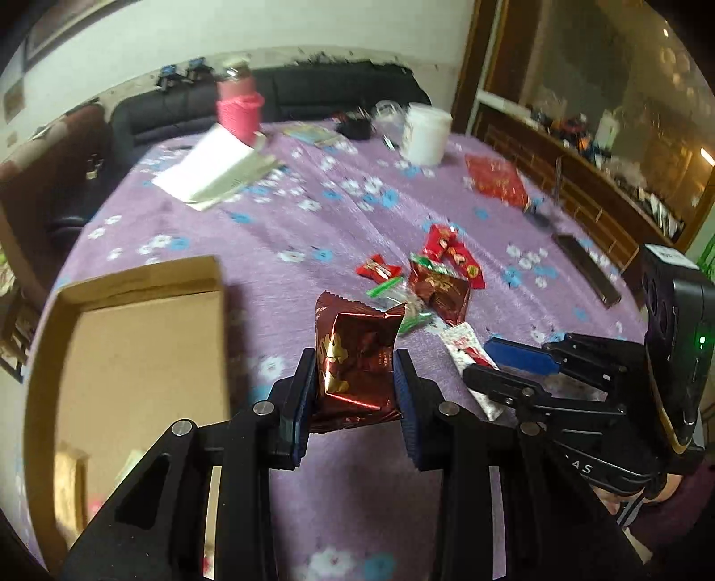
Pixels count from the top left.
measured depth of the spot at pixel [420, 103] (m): 1.306
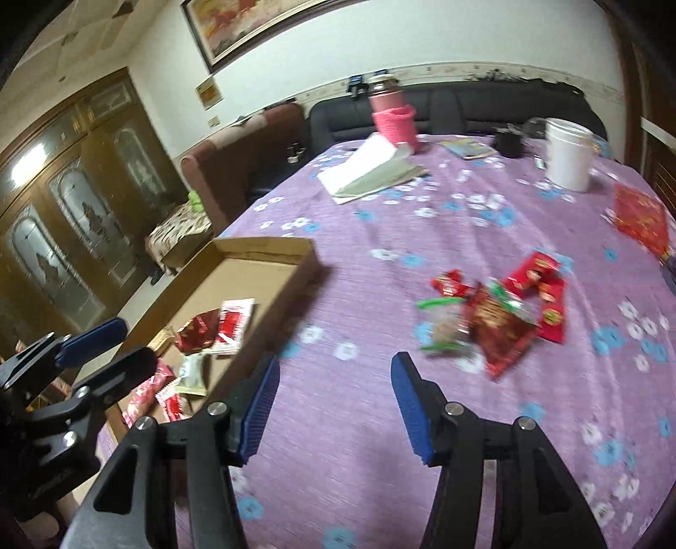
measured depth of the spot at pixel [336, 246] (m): 0.323
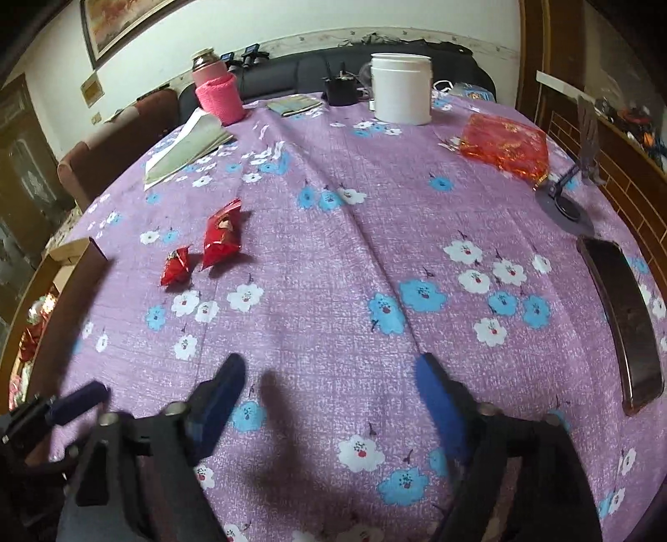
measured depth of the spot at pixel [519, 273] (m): 0.140
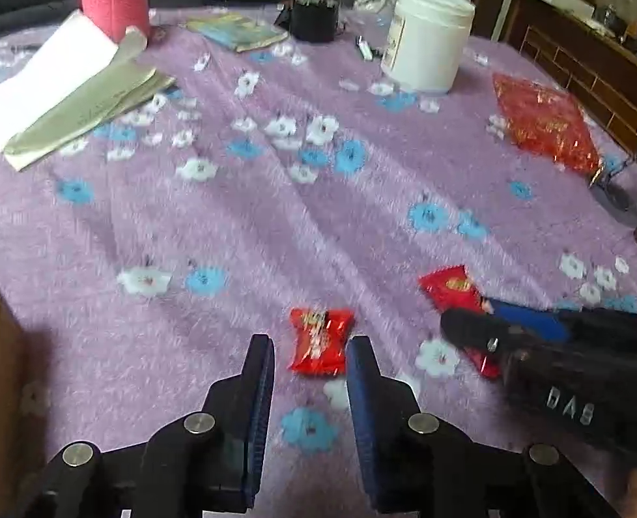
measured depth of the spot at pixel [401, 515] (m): 0.145
